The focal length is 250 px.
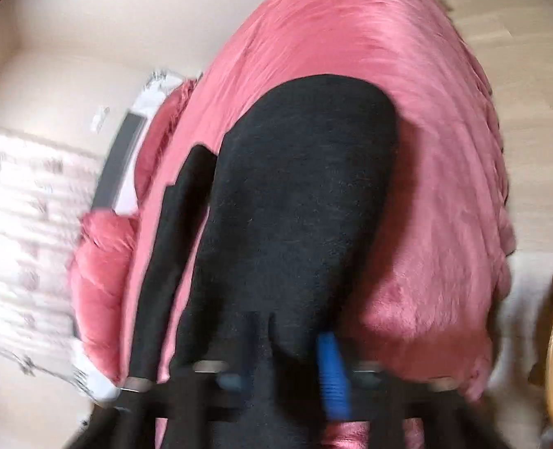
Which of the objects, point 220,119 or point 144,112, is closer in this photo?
point 220,119

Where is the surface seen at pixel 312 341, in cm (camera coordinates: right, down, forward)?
(1.5, 4.9, 9.8)

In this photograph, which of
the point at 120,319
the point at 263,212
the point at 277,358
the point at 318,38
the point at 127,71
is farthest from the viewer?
the point at 127,71

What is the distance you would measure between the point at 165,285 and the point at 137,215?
1085mm

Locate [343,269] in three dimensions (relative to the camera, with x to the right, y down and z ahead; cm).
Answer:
(2.8, 1.9, 10.2)

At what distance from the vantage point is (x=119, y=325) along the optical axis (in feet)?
3.285

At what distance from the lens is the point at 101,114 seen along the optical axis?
1.661m

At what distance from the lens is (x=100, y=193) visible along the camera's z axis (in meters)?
1.614

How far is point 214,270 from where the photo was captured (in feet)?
0.492

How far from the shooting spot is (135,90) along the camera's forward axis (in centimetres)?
182.6

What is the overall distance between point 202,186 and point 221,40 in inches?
73.40

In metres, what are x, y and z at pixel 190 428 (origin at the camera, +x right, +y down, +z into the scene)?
(-0.022, 0.049, 0.044)

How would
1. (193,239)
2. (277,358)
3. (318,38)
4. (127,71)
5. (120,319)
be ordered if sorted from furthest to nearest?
(127,71), (120,319), (193,239), (318,38), (277,358)

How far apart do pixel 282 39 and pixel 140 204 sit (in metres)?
1.385

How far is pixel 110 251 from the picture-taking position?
1027 millimetres

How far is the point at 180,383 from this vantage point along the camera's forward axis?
62 millimetres

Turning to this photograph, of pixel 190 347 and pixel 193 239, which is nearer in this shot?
pixel 190 347

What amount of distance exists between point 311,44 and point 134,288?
82.7 centimetres

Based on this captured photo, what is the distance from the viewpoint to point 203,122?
0.460 meters

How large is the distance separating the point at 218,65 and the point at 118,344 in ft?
4.212

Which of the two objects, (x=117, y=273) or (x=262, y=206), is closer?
(x=262, y=206)

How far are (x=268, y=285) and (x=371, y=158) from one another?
0.078 metres

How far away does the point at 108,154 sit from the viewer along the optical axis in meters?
1.661
